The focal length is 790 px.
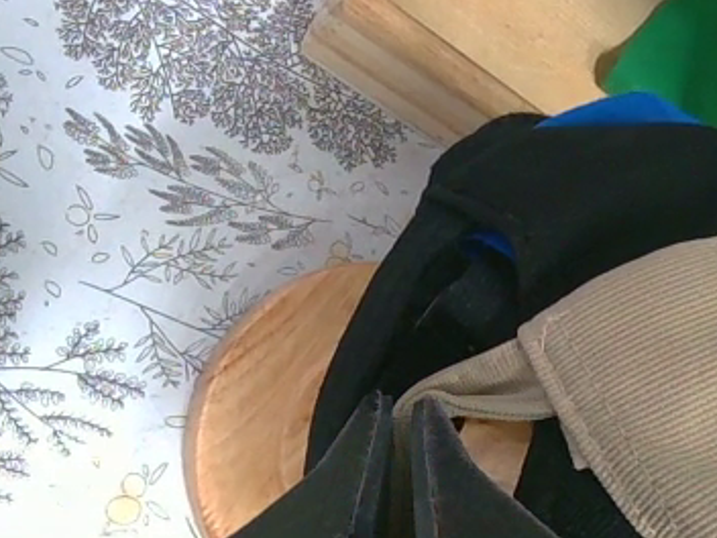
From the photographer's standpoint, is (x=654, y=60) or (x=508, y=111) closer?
(x=508, y=111)

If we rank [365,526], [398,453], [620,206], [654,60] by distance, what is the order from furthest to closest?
[654,60] > [620,206] > [398,453] > [365,526]

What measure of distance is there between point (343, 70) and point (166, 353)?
141 millimetres

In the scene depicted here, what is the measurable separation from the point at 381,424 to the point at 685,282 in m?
0.060

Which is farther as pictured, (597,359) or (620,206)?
(620,206)

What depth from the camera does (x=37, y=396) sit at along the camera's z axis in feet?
0.973

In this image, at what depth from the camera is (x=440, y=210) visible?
0.175 metres

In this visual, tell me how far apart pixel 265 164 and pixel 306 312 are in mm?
68

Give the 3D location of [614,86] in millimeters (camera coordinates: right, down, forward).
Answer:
(132, -94, 405)

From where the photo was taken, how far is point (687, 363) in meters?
0.128

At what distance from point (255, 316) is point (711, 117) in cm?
25.3

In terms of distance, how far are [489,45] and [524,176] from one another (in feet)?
0.764

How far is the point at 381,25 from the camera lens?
310mm

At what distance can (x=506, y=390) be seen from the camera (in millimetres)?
138

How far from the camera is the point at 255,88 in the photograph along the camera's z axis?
13.49 inches

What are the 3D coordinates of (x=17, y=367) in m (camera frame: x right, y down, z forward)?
(-0.124, 0.036, 0.295)

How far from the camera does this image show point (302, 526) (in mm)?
85

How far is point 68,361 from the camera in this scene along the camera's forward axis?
0.302 metres

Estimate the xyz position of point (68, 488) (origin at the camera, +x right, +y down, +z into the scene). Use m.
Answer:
(-0.108, 0.082, 0.297)

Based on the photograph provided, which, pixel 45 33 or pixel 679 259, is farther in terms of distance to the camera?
pixel 45 33

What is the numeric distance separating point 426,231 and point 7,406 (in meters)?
0.194

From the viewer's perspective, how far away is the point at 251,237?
335 millimetres

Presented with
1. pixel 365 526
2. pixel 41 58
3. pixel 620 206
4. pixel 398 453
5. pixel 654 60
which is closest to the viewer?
pixel 365 526
